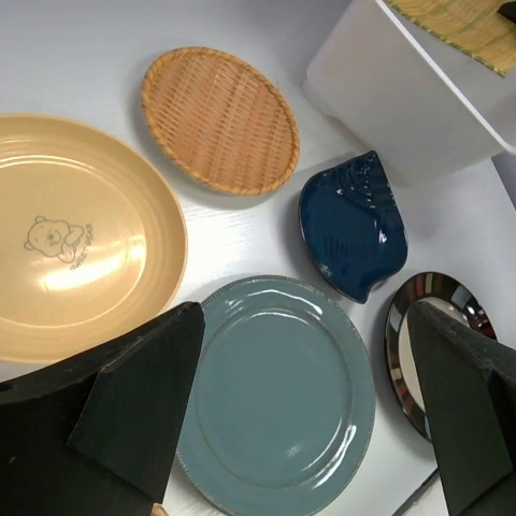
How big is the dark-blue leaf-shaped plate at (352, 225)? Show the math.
True size ≈ 14.3 cm
Opposite edges: (330, 169), (374, 283)
Size in pixels = √((374 - 330)² + (283 - 169)²) = 122 px
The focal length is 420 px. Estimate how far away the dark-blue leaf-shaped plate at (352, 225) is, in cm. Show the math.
Depth = focal length · true size / size in pixels = 420 · 14.3 / 122 = 49.2 cm
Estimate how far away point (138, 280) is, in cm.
35.9
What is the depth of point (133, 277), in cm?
35.8
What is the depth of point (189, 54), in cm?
44.4
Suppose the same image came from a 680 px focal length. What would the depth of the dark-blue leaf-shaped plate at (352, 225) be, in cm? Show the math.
Depth = focal length · true size / size in pixels = 680 · 14.3 / 122 = 79.7 cm
